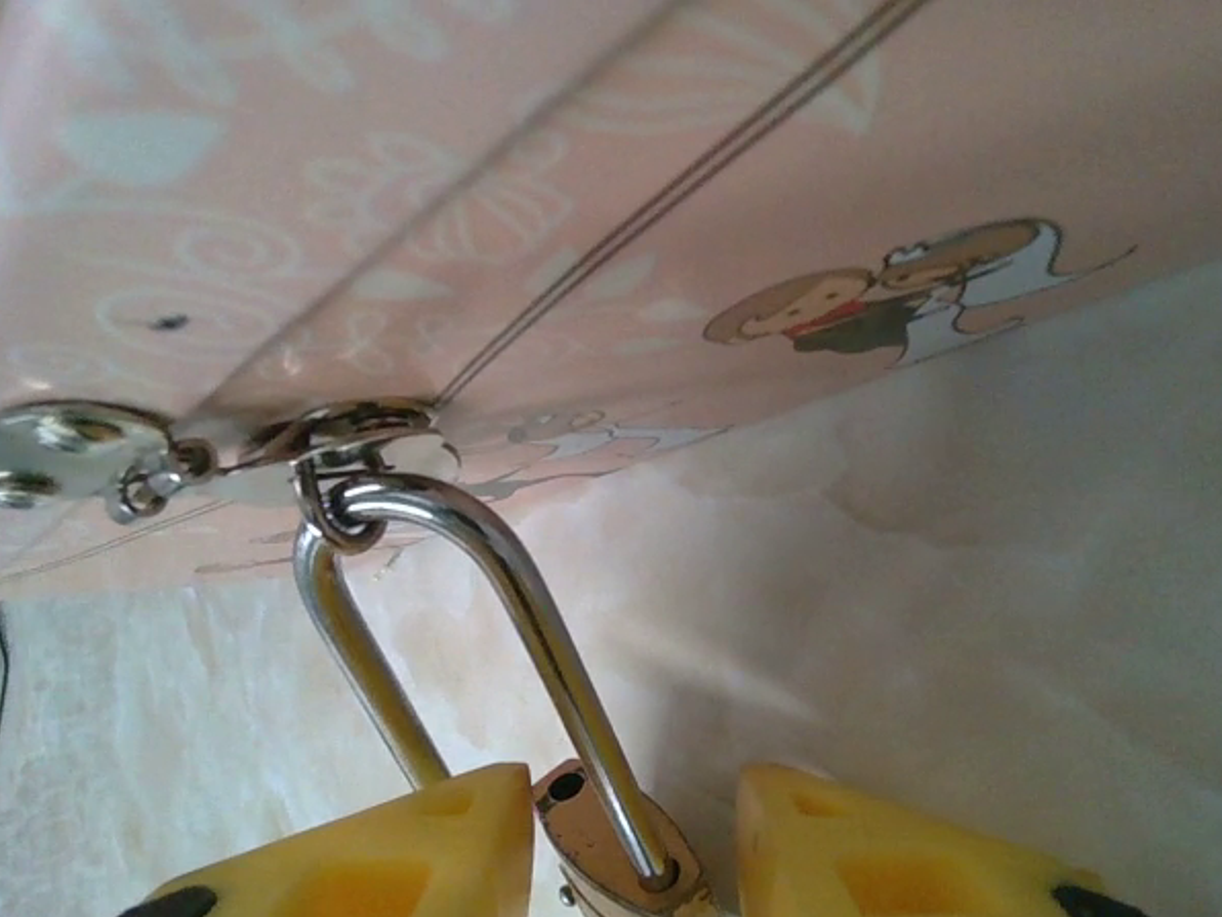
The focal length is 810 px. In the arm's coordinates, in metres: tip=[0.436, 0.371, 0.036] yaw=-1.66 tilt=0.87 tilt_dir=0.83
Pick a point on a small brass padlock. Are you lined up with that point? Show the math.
Small brass padlock: pixel (626, 909)
Going straight down, the gripper lands at: (635, 803)
Error right in the picture: about -0.003 m
Error up in the picture: about -0.013 m
Picture right, in the arm's axes = (cos(yaw), sin(yaw)) = (cos(-1.66), sin(-1.66)) = (-0.089, -0.996)
Picture up, in the arm's axes = (-sin(yaw), cos(yaw)) = (0.996, -0.089)
Move = error right * picture right + error up * picture up = -0.003 * (-0.089, -0.996) + (-0.013) * (0.996, -0.089) = (-0.013, 0.004) m
Goal = tip + move = (0.436, 0.371) + (-0.013, 0.004) = (0.423, 0.375) m
Length of the move = sqrt((-0.013)^2 + 0.004^2) = 0.014 m
Lined up (within 0.02 m)? 0.014 < 0.02, so yes
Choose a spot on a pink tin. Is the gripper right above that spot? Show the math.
Pink tin: pixel (591, 183)
Going straight down, the gripper lands at: (635, 803)
Error right in the picture: about 0.031 m (measured in the arm's xy plane; from this camera angle, the point appears left of the landing spot)
Error up in the picture: about 0.052 m
Picture right, in the arm's axes = (cos(yaw), sin(yaw)) = (cos(-1.66), sin(-1.66)) = (-0.089, -0.996)
Picture up, in the arm's axes = (-sin(yaw), cos(yaw)) = (0.996, -0.089)
Move = error right * picture right + error up * picture up = 0.031 * (-0.089, -0.996) + 0.052 * (0.996, -0.089) = (0.049, -0.036) m
Goal = tip + move = (0.436, 0.371) + (0.049, -0.036) = (0.485, 0.335) m
Length of the move = sqrt(0.049^2 + (-0.036)^2) = 0.061 m
Lined up (within 0.02 m)? 0.061 >= 0.02, so no
